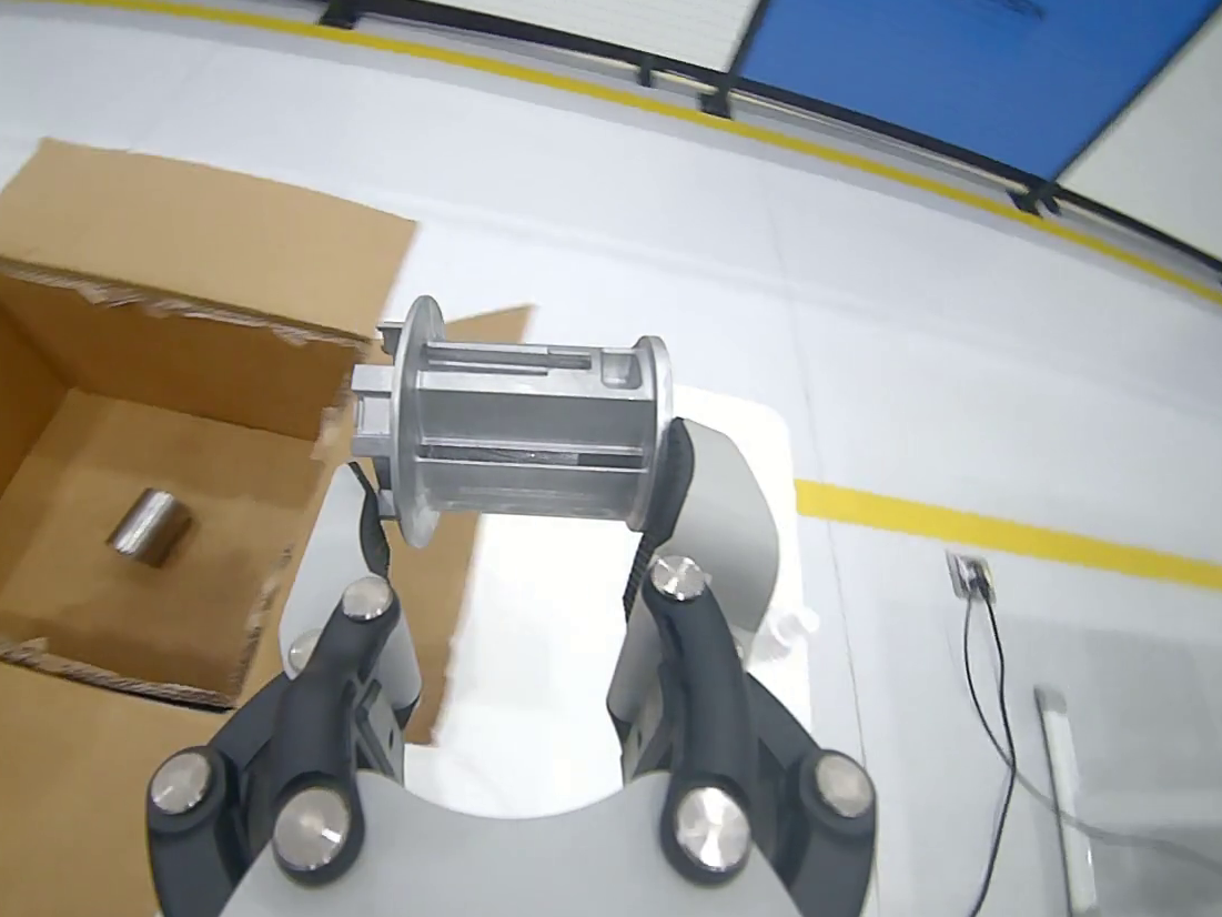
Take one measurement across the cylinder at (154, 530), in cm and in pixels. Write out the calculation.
Real size: about 4.2 cm
Opposite edges: (127, 511), (175, 545)
Size in the image = sqrt((175 - 127)^2 + (545 - 511)^2) = 59 px
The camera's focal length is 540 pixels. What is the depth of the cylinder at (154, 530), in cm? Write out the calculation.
Distance from the camera = focal length * real size / size in the image = 540 * 4.2 / 59 = 38.4 cm
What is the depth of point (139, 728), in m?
0.234
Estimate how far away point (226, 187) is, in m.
0.393
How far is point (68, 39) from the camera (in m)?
1.652
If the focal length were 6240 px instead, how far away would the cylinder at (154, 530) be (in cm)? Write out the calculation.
Distance from the camera = focal length * real size / size in the image = 6240 * 4.2 / 59 = 444.2 cm
